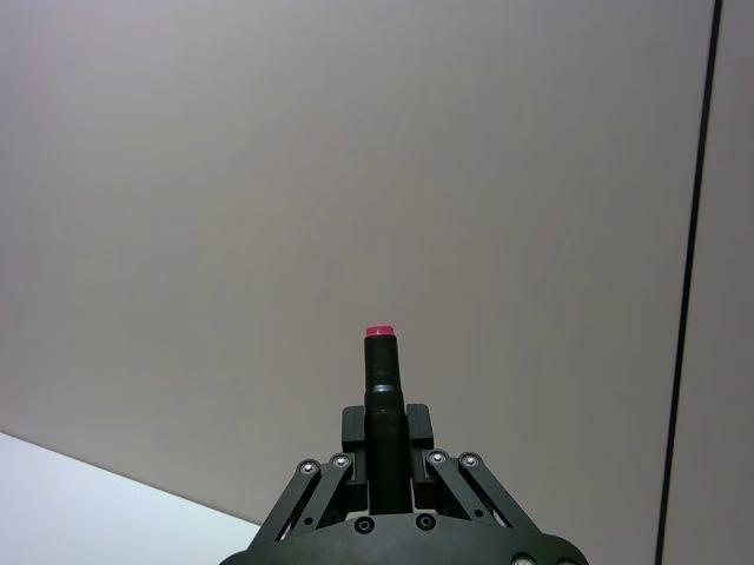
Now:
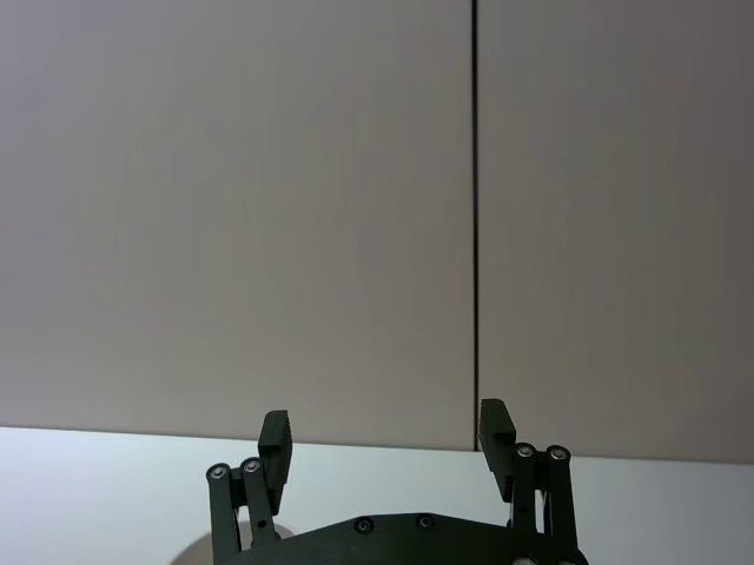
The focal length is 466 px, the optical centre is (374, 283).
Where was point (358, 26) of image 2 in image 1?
[572, 130]
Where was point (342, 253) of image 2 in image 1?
[510, 357]
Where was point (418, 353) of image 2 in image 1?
[583, 498]
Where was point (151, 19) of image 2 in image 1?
[374, 115]
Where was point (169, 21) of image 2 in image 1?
[389, 118]
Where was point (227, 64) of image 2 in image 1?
[433, 156]
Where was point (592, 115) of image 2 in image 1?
out of view
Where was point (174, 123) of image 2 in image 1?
[369, 204]
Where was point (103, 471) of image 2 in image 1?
[196, 546]
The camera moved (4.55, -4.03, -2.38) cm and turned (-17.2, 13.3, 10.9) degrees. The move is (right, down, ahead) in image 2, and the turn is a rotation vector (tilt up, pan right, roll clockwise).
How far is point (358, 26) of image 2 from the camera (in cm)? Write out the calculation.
Match in image 1: (572, 130)
Lens distortion: small
With the camera's turn undone = (572, 130) rotated by (17.2, -13.3, -10.9) degrees = (427, -60)
Disparity in y = -60 - 26 = -86 px
Pixels from centre = -60 - 283 = -343 px
Depth = (focal length * move down - pixels from centre * move ahead) / disparity = (466 * (-4.03) - (-343) * (-2.38)) / (-86) = (-1877.98 - 816.34) / (-86) = -2694.32 / (-86) = 31.3 cm
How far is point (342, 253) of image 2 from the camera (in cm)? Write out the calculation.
Match in image 1: (510, 357)
Lens distortion: small
With the camera's turn undone = (510, 357) rotated by (17.2, -13.3, -10.9) degrees = (396, 200)
Disparity in x = 396 - 342 = 54 px
Pixels from centre = 396 - 374 = 22 px
Depth = (focal length * move right - pixels from centre * move ahead) / disparity = (466 * 4.55 - 22 * (-2.38)) / 54 = (2120.3 - (-52.36)) / 54 = 2172.66 / 54 = 40.2 cm
